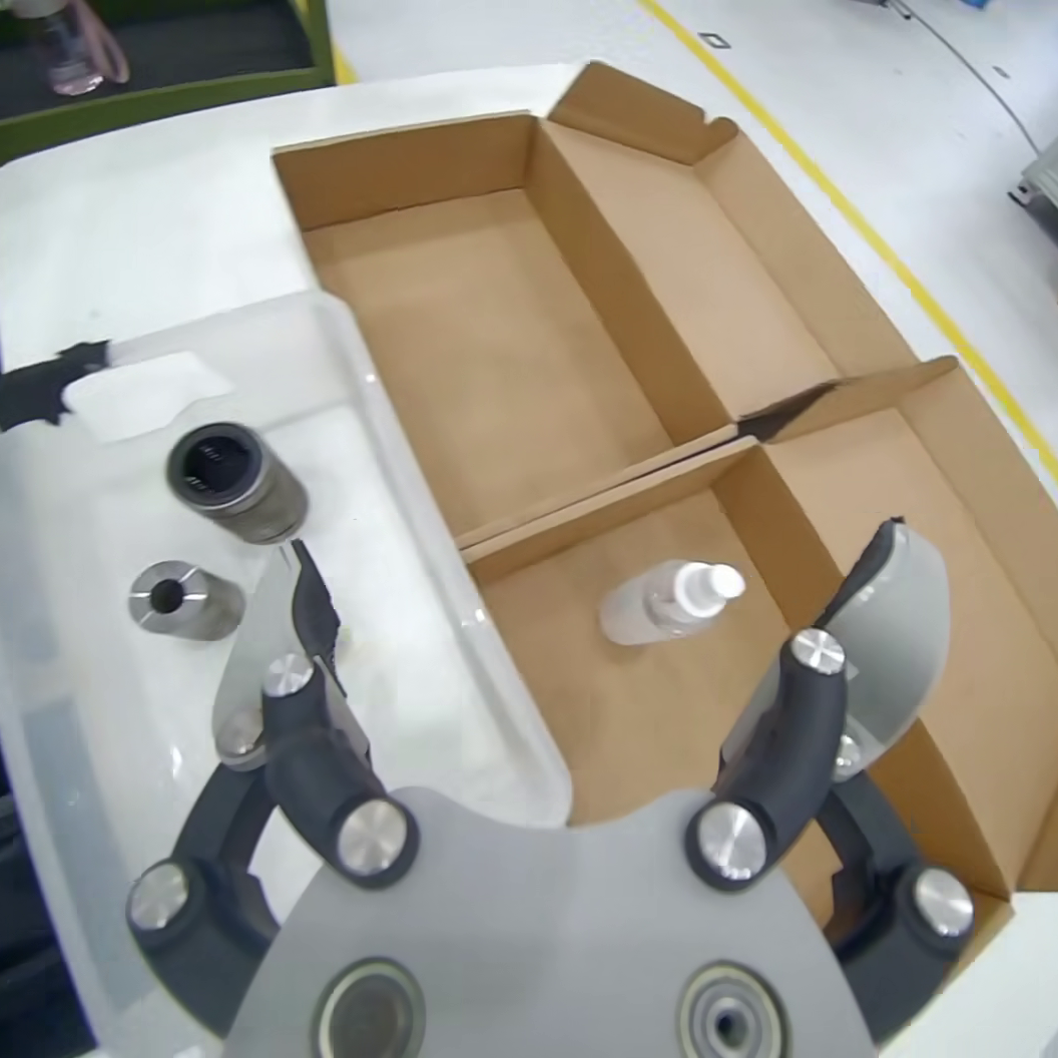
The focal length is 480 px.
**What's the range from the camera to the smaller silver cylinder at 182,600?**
Roughly 24.9 cm

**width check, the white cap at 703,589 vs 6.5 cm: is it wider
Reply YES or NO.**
NO

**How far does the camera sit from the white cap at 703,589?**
Roughly 21.0 cm

